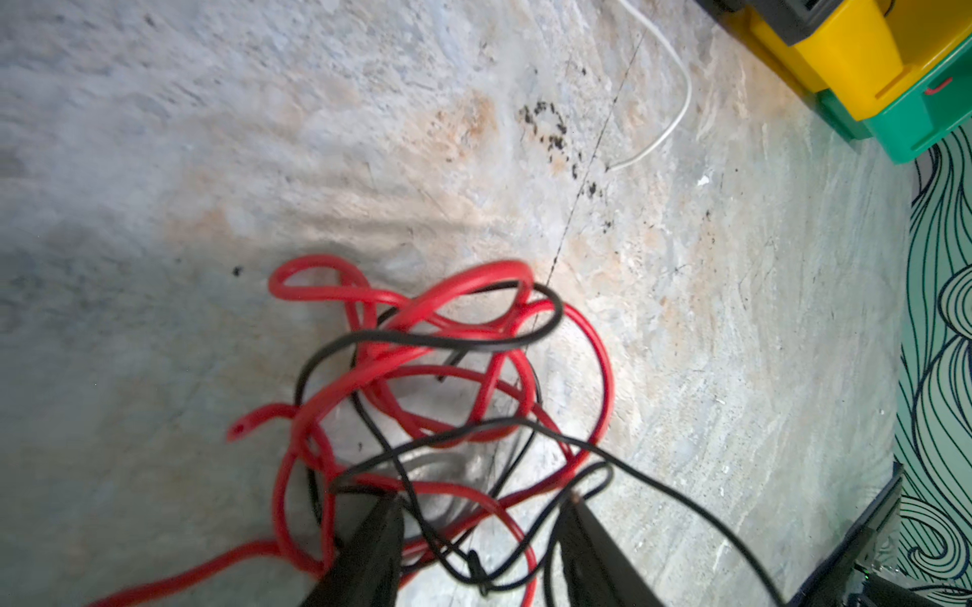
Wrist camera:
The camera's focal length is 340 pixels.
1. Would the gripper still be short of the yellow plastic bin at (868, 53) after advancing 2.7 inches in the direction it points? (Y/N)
Y
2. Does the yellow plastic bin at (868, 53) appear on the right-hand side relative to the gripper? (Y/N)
Y
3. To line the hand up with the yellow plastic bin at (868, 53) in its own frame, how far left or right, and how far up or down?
right: 8.3 inches, then up: 4.8 inches
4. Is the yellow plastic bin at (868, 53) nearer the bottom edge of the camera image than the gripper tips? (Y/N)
N
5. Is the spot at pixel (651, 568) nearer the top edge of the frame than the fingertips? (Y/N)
N
